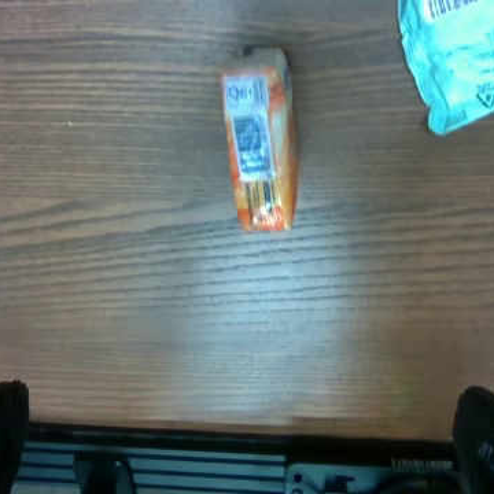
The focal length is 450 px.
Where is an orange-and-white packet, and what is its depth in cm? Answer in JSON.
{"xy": [255, 76], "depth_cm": 17.7}
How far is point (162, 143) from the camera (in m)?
0.247
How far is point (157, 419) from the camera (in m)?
0.360
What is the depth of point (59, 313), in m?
0.314
